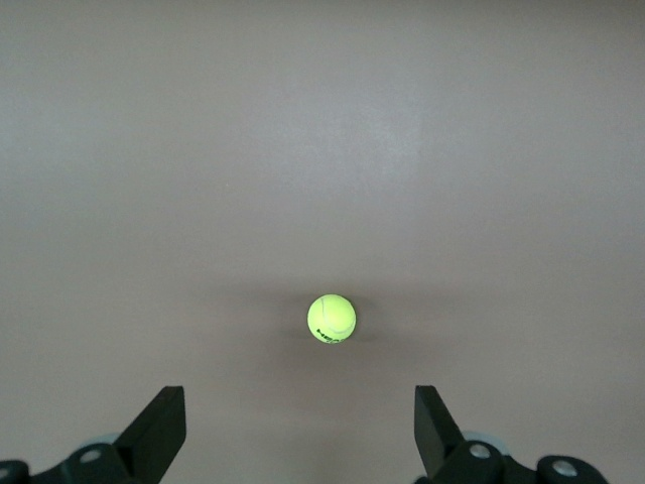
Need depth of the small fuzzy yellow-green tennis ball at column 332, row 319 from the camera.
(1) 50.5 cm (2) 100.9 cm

1

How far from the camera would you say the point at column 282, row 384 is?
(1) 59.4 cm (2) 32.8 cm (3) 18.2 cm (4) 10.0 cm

1

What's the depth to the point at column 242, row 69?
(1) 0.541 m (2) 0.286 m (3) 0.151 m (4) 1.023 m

1

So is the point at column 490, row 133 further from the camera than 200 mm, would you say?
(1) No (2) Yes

2

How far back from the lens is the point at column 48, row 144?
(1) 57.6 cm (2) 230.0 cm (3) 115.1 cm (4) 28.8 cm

1

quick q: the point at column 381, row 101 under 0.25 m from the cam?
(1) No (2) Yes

1

